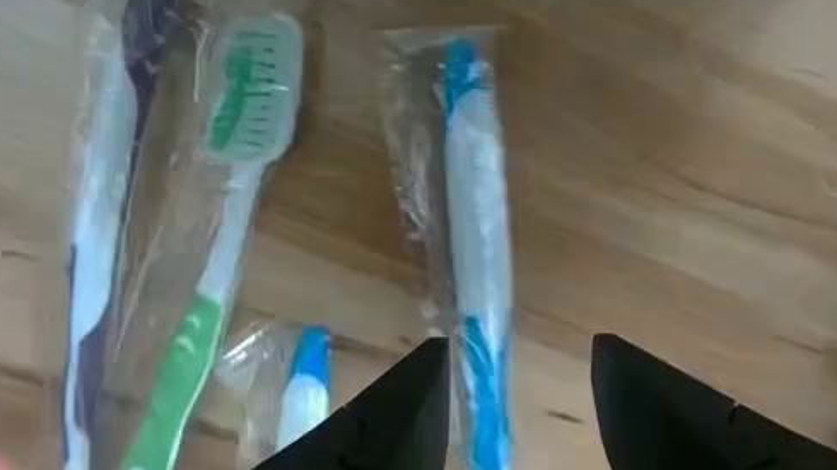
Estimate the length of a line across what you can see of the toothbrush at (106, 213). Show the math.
True span: about 1.1 cm
Edge pixels: (79, 209), (126, 217)
Span in the image = sqrt((126 - 79)^2 + (217 - 209)^2) = 48 px
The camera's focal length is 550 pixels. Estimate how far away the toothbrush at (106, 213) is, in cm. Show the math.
Distance = focal length * true span / span in the image = 550 * 1.1 / 48 = 12.6 cm
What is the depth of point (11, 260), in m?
0.128
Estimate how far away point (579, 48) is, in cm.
12.0
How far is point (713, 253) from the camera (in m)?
0.139
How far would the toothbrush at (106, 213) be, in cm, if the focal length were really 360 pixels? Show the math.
Distance = focal length * true span / span in the image = 360 * 1.1 / 48 = 8.3 cm
